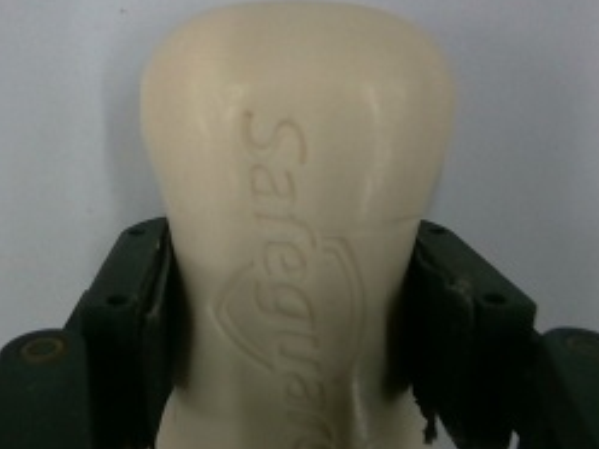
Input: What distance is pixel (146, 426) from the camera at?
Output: 6.9 centimetres
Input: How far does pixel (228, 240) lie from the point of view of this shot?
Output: 7.6 centimetres
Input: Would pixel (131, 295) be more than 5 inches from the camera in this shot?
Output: nope
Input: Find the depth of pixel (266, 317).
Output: 7.7 centimetres
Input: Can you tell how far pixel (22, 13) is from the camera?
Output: 9.9 centimetres
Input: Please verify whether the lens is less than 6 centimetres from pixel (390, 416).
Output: nope
